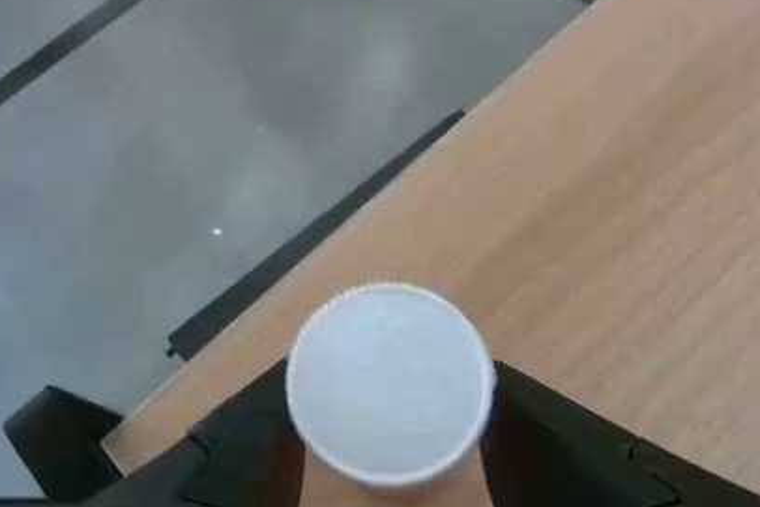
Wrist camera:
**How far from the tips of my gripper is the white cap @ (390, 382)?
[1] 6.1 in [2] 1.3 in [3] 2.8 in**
2

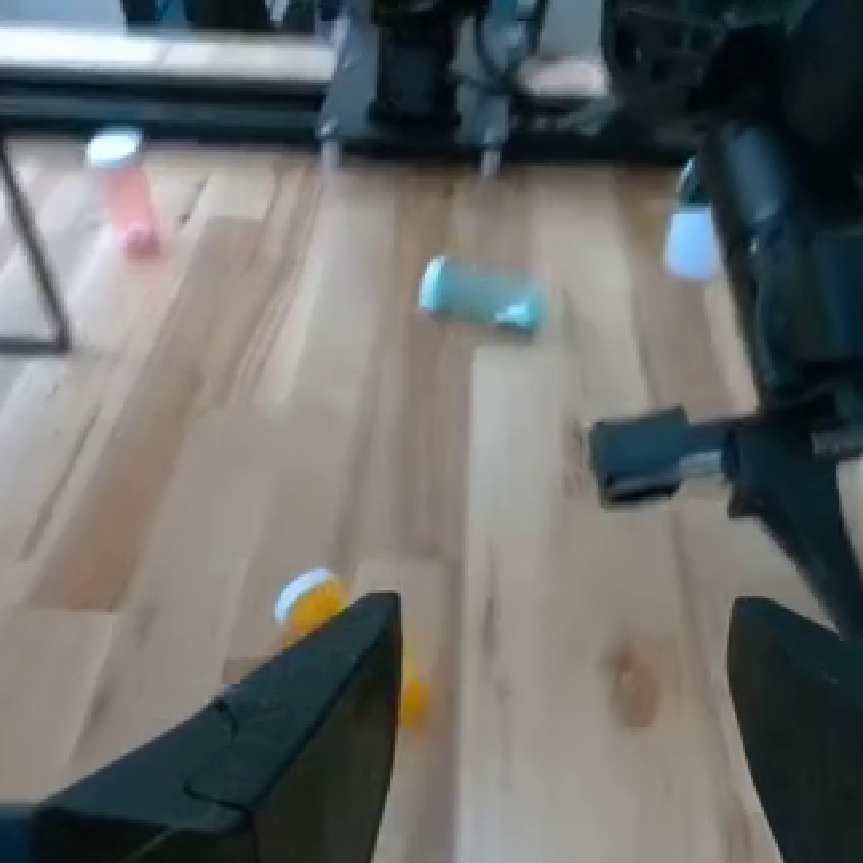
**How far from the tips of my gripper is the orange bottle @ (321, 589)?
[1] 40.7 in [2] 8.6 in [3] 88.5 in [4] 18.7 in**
2

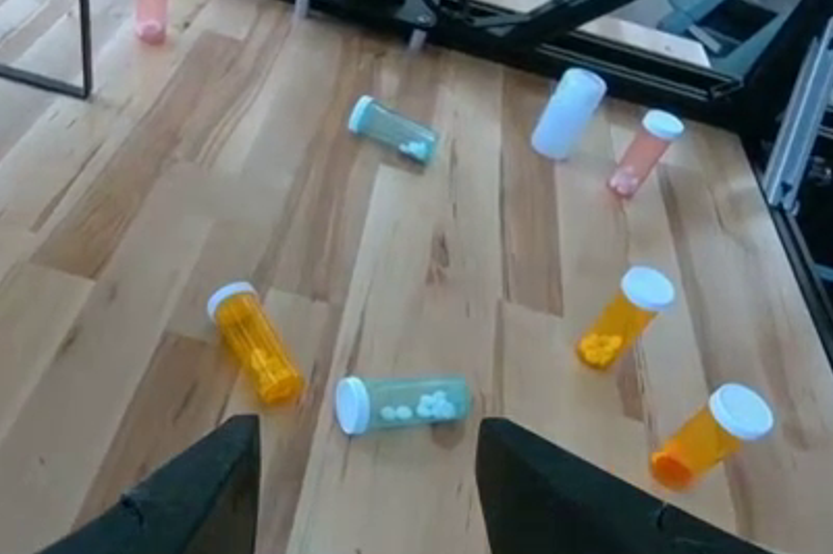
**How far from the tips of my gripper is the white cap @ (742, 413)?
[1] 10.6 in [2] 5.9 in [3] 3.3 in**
1

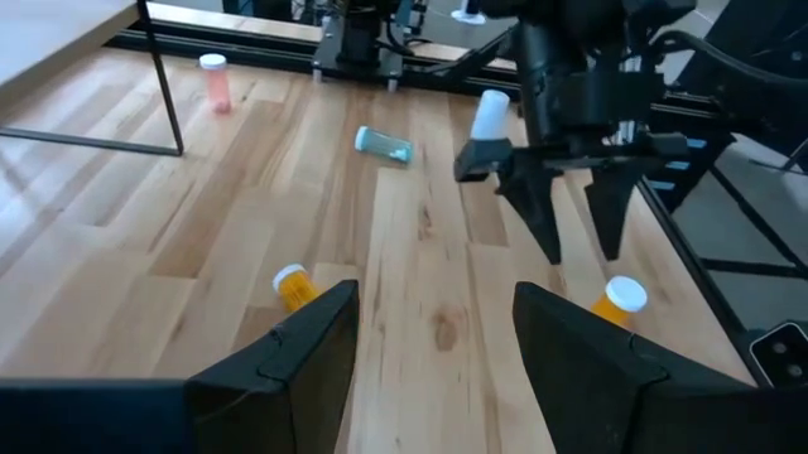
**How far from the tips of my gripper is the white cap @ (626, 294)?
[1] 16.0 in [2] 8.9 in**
2

